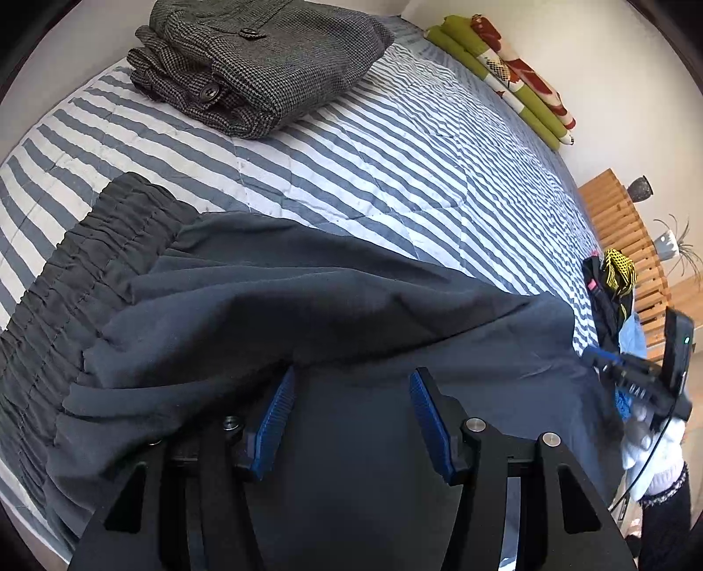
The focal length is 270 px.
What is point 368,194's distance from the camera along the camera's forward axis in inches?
7.52

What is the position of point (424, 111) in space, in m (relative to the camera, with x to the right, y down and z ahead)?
(0.100, -0.257, 0.302)

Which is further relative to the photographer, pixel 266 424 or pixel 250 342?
pixel 250 342

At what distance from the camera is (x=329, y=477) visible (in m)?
0.11

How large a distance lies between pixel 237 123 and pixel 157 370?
6.83 inches

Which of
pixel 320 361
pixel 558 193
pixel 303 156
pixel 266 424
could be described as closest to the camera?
pixel 266 424

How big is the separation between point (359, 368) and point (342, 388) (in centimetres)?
1.4

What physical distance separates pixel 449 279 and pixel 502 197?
0.716 ft

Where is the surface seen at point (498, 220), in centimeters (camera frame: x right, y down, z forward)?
(17.1, -9.0, 27.6)

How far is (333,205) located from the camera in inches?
6.88

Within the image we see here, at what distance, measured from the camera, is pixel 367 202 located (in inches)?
7.40

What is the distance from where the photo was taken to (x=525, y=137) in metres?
0.69

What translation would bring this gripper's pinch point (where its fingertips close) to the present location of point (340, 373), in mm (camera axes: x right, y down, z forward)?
(-6, 3, 3)

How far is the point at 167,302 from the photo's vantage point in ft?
0.28

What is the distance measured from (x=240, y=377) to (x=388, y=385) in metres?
0.08

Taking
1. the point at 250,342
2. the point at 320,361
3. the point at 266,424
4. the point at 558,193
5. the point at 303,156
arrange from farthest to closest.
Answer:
the point at 558,193 → the point at 303,156 → the point at 320,361 → the point at 250,342 → the point at 266,424

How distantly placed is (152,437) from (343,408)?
9.0 centimetres

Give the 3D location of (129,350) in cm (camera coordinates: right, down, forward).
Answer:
(-7.8, 1.8, 7.0)

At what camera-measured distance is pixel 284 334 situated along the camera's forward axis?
0.365ft

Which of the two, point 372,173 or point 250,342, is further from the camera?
point 372,173

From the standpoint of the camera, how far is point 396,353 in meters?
0.15

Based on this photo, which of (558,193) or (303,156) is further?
(558,193)

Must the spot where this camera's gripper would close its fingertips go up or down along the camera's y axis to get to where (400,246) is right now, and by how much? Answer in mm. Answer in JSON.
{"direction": "up", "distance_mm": 71}

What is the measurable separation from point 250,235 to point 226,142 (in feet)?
0.30

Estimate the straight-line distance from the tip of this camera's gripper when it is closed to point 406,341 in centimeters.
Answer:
3.8

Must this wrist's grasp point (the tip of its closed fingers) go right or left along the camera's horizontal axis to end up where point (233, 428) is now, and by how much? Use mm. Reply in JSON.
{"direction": "left", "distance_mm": 35}

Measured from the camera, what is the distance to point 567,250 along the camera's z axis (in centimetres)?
39.1
